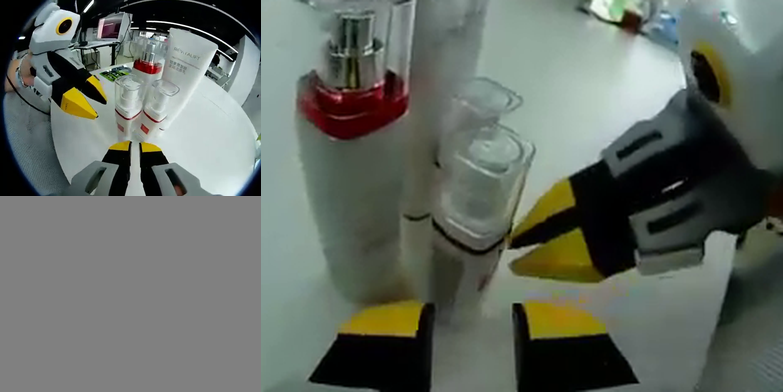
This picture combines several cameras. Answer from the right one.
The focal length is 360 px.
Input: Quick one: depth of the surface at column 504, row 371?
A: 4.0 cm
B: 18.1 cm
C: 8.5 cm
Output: B
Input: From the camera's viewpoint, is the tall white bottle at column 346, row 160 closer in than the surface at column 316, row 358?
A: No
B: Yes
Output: B
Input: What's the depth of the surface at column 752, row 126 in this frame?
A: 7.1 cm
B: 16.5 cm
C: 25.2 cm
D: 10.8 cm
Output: D
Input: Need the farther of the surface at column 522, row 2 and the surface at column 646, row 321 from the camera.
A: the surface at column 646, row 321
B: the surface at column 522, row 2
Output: B
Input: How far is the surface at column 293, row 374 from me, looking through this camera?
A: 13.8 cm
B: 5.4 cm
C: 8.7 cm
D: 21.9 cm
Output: A
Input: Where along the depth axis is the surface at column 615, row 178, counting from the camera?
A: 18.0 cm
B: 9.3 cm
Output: A
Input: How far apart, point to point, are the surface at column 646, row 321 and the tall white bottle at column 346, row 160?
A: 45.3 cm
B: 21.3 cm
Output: B
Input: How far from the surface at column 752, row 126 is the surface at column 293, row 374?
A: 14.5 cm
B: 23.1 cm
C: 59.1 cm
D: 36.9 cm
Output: B
